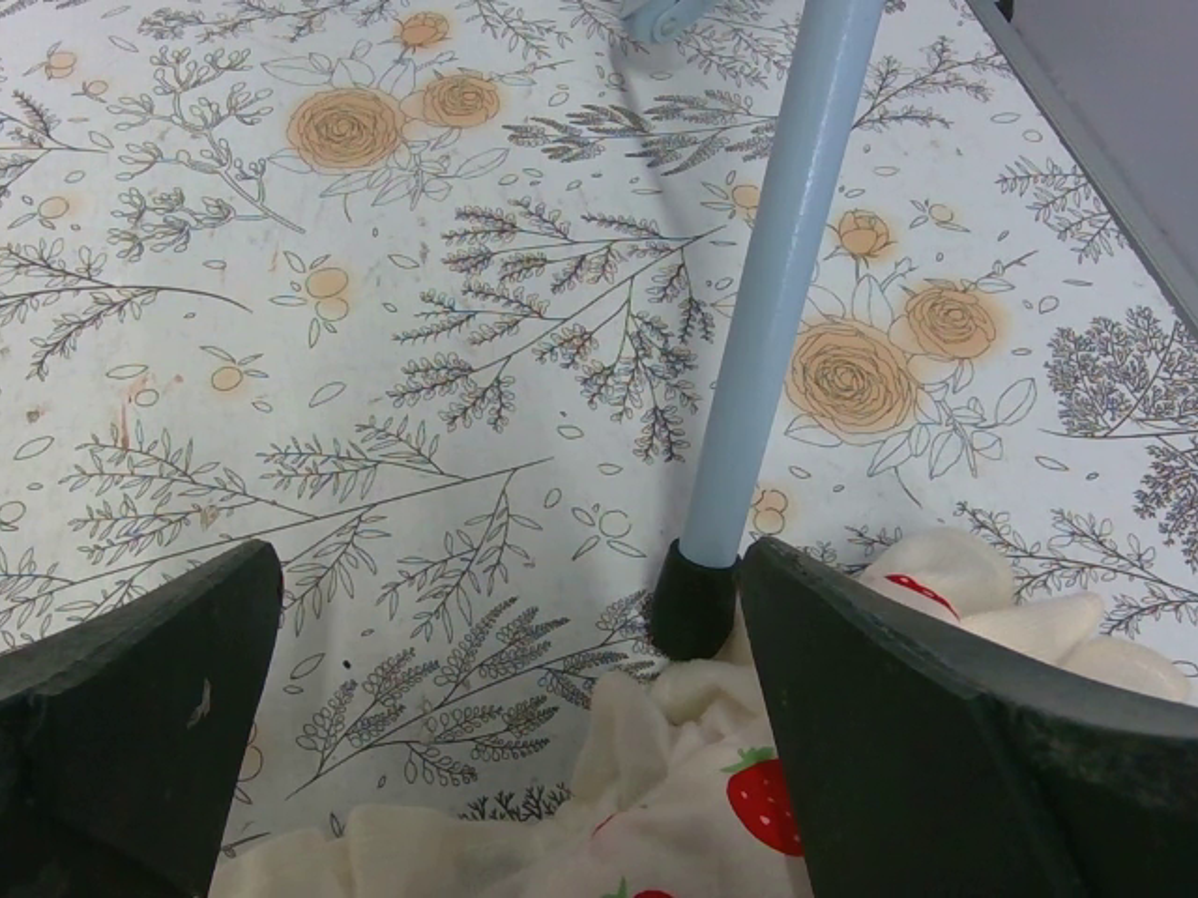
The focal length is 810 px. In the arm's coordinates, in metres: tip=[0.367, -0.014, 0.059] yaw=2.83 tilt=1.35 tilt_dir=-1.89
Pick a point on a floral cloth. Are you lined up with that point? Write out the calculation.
Floral cloth: pixel (249, 270)
Spot straight below the gripper: (506, 636)
Offset right in the picture ≈ -0.079 m
Offset up in the picture ≈ 0.111 m
Picture right, in the arm's axes = (cos(yaw), sin(yaw)) = (cos(2.83), sin(2.83)) = (-0.952, 0.307)
Picture up, in the arm's axes = (-sin(yaw), cos(yaw)) = (-0.307, -0.952)
Move = offset right · picture right + offset up · picture up = -0.079 · (-0.952, 0.307) + 0.111 · (-0.307, -0.952) = (0.041, -0.130) m
Target = tip + move = (0.367, -0.014) + (0.041, -0.130) = (0.408, -0.144) m
Distance to move = √(0.041² + (-0.130)²) = 0.136 m
Lined up (within 0.02 m)? 0.136 ≥ 0.02, so no
